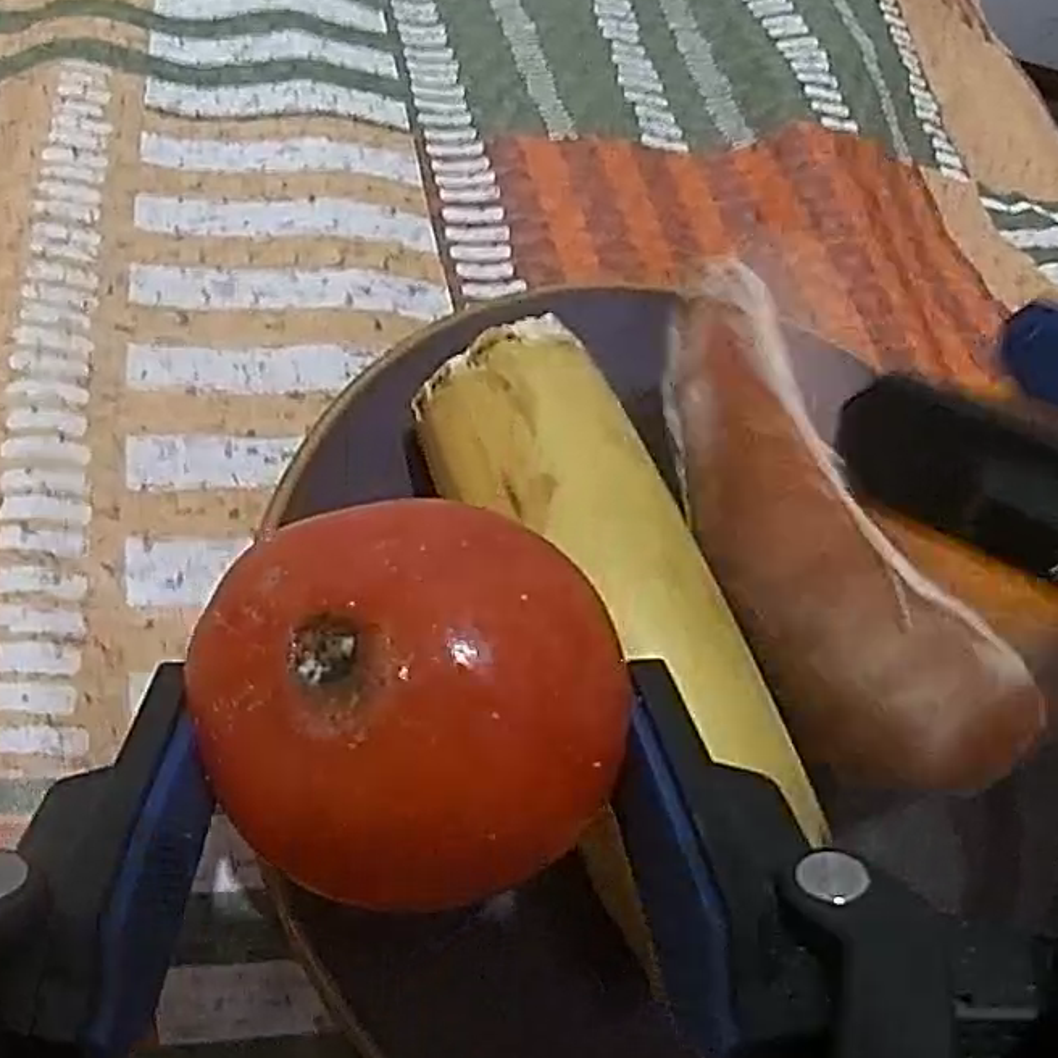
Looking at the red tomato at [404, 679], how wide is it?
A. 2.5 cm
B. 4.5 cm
B
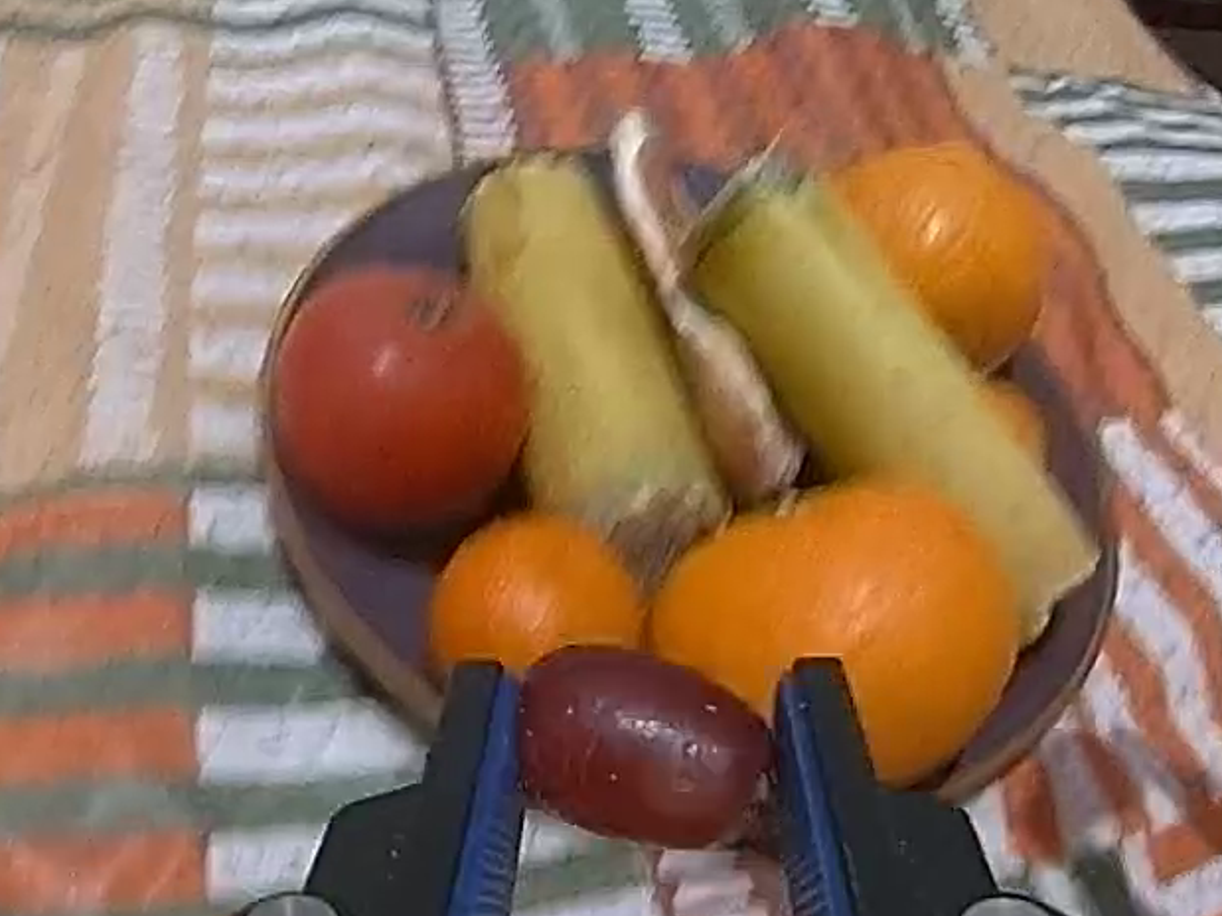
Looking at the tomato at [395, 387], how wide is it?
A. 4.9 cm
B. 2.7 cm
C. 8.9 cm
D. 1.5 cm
A
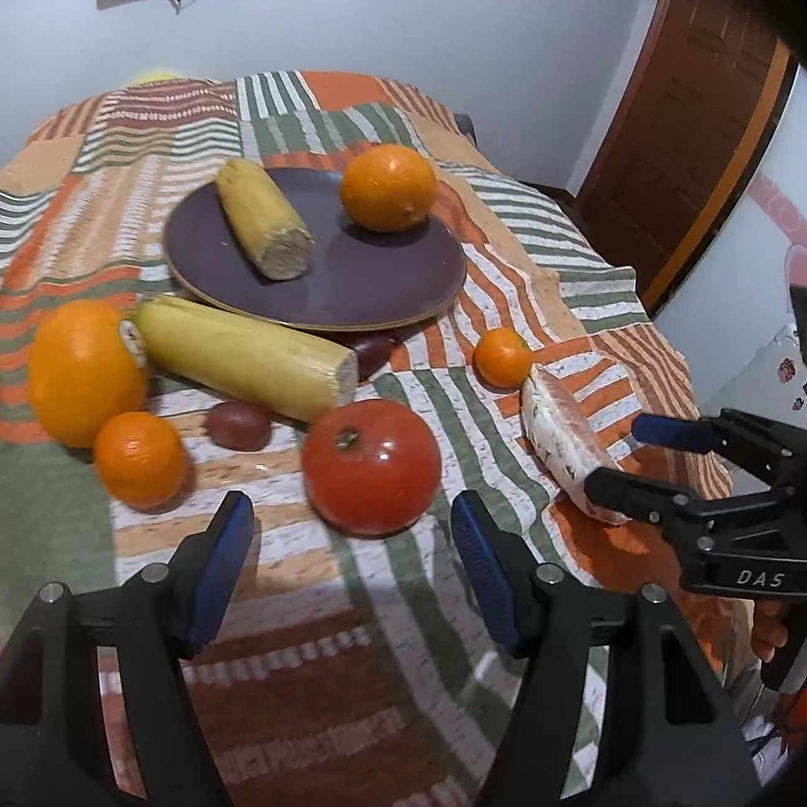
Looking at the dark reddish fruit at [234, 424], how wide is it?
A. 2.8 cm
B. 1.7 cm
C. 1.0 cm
A
